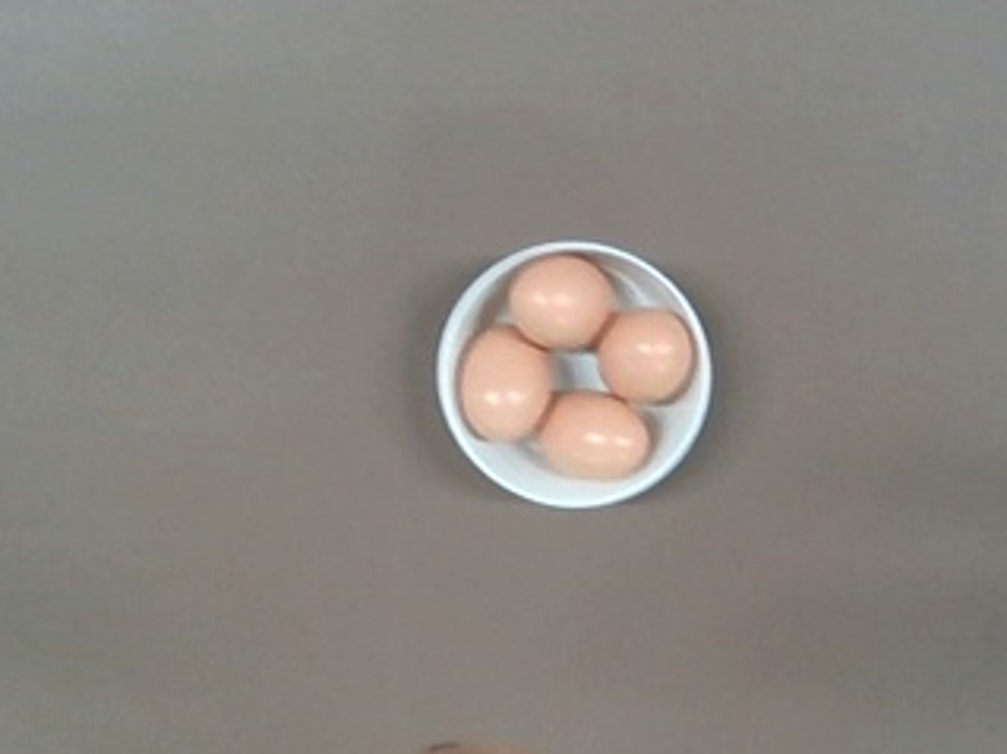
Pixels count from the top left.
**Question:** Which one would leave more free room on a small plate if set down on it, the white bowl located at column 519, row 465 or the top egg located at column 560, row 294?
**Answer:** the top egg

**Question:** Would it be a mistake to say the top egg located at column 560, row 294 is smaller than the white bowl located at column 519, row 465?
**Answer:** no

